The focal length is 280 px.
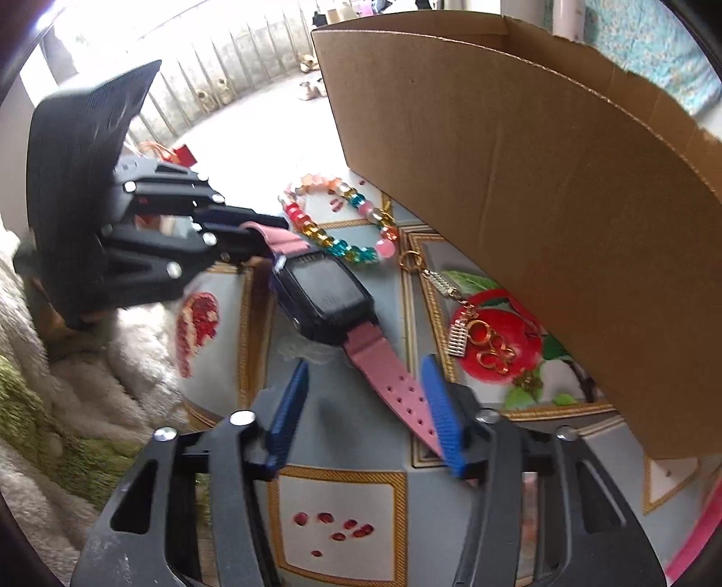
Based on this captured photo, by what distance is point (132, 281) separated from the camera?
0.087 metres

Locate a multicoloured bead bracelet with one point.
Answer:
(338, 225)

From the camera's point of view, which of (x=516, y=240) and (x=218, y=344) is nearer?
(x=516, y=240)

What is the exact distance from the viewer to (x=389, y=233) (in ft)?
0.537

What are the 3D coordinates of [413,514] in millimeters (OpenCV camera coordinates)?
(21, 96, 100)

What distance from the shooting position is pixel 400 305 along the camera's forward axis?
14.9 cm

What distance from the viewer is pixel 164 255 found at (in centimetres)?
10.2

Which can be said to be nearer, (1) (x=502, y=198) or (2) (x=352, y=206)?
(1) (x=502, y=198)

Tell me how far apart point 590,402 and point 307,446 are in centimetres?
14.8

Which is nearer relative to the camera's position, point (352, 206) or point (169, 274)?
point (169, 274)

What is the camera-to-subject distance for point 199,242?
0.380ft

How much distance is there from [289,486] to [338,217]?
0.163 m

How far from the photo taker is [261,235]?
0.143 metres

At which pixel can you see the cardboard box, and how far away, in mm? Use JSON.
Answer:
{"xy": [541, 180], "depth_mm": 80}

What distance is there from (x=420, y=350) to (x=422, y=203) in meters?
0.087

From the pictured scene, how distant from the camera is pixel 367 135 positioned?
15.6 centimetres

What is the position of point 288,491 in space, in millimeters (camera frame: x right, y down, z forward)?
(-37, 91, 109)

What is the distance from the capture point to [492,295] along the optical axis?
0.142 metres

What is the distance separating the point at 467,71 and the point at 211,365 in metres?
0.189
